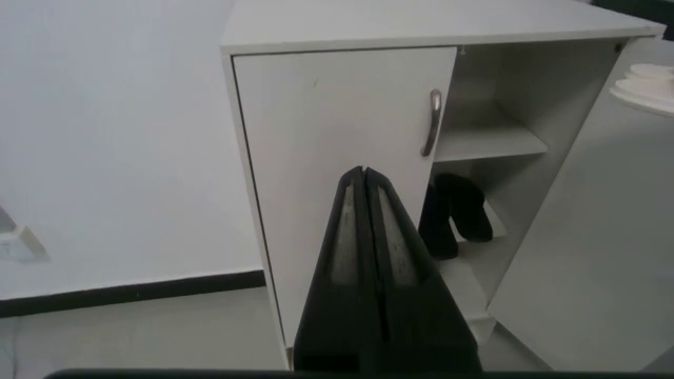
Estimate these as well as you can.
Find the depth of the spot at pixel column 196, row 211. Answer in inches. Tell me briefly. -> The spot at pixel column 196, row 211 sits 36.9in from the camera.
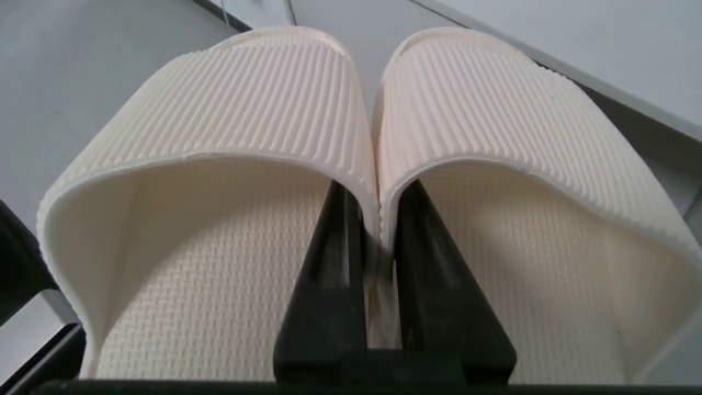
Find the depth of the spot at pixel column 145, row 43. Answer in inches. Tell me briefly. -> The spot at pixel column 145, row 43 sits 61.5in from the camera.
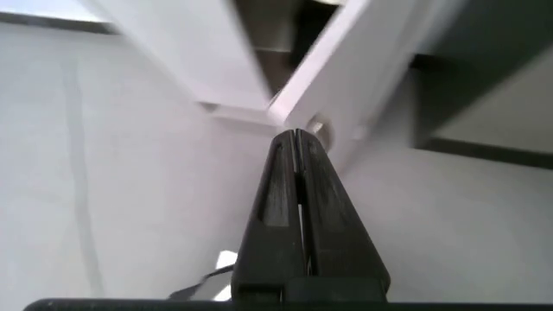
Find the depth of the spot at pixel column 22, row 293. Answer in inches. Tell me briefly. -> The spot at pixel column 22, row 293 sits 47.2in from the camera.
